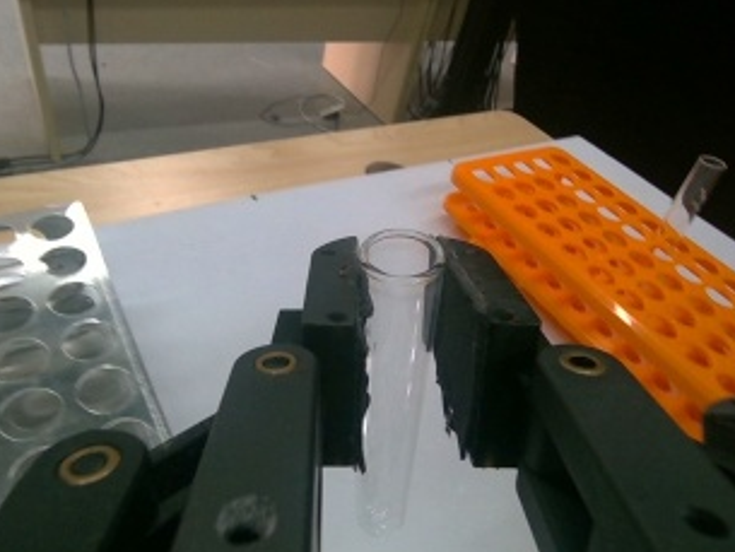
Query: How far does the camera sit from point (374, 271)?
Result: 10 cm or so.
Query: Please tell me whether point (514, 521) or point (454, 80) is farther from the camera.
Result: It's point (454, 80).
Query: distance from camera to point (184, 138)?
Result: Looks like 165 cm.
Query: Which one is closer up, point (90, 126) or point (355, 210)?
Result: Point (355, 210) is in front.
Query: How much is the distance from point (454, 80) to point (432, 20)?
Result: Somewhere around 33 cm.
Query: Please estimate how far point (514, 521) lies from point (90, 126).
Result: Just about 167 cm.
